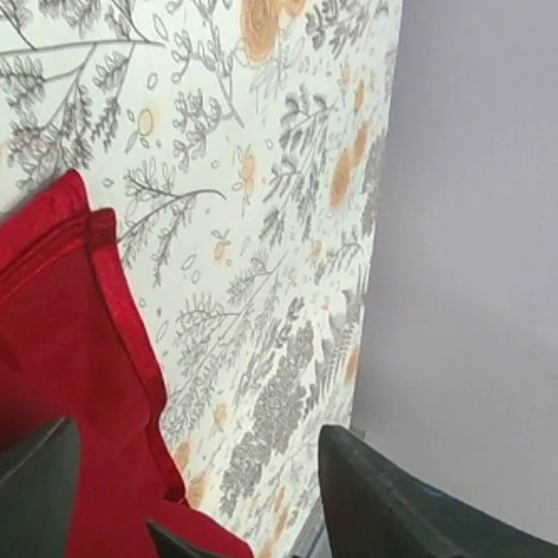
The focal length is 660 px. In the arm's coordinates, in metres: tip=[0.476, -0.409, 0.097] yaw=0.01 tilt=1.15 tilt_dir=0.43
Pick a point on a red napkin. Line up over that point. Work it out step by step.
Red napkin: pixel (25, 334)
Going straight down, the gripper lands at: (28, 387)
Gap right in the image ≈ 0.023 m
Gap up in the image ≈ 0.001 m
Image right, in the arm's axes = (cos(yaw), sin(yaw)) = (cos(0.01), sin(0.01)) = (1.000, 0.010)
Image up, in the arm's axes = (-sin(yaw), cos(yaw)) = (-0.010, 1.000)
Move = gap right × image right + gap up × image up = 0.023 × (1.000, 0.010) + 0.001 × (-0.010, 1.000) = (0.023, 0.001) m
Goal = tip + move = (0.476, -0.409) + (0.023, 0.001) = (0.499, -0.408) m
Length of the move = √(0.023² + 0.001²) = 0.023 m
Lined up already (within 0.02 m)? 0.023 ≥ 0.02, so no
